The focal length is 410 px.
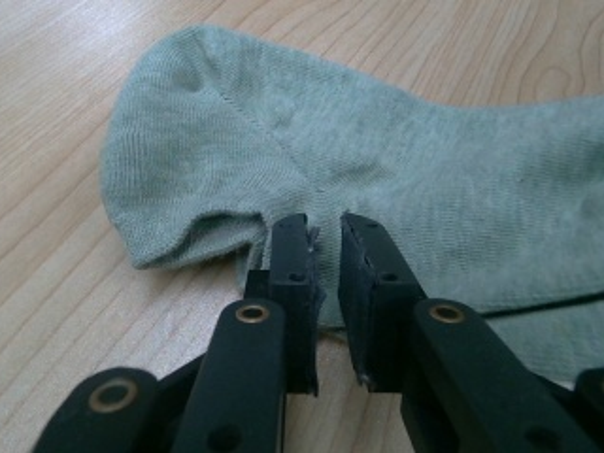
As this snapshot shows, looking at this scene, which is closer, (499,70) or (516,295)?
(516,295)

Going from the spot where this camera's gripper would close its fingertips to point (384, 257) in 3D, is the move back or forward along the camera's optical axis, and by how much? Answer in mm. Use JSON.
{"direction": "back", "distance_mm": 38}

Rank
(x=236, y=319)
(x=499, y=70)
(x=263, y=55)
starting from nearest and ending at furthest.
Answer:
(x=236, y=319)
(x=263, y=55)
(x=499, y=70)

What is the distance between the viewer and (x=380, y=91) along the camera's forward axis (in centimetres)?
13.6

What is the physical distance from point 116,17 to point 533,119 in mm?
159

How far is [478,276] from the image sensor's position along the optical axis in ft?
0.347

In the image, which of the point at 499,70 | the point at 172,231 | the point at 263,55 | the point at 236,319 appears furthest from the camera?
the point at 499,70

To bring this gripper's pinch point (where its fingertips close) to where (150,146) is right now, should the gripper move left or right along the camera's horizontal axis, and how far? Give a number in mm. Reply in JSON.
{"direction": "left", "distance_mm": 42}

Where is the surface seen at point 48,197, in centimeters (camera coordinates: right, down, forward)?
(-7.9, -0.9, 12.3)

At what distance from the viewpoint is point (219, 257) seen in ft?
0.375

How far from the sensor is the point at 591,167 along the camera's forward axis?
11.4cm

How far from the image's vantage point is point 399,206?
0.110 metres

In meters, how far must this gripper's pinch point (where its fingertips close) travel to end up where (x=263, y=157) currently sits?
0.031

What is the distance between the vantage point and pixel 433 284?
0.345ft

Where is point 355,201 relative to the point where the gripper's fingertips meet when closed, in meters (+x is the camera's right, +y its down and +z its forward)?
(0.011, -0.015, 0.000)

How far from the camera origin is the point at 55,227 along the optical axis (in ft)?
0.391

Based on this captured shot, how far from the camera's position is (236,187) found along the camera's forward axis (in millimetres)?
106

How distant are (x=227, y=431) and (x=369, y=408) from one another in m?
0.068

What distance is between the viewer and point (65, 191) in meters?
0.125

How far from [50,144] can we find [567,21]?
0.211 metres

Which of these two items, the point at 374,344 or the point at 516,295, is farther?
the point at 516,295

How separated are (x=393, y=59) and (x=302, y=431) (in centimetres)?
13.5

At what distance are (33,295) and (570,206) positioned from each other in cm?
14.9

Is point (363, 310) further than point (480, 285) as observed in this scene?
No

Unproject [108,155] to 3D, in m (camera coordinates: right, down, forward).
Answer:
(-0.047, -0.017, 0.097)

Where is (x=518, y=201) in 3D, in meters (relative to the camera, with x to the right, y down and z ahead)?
(0.057, -0.007, 0.111)

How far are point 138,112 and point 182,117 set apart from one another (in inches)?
0.45
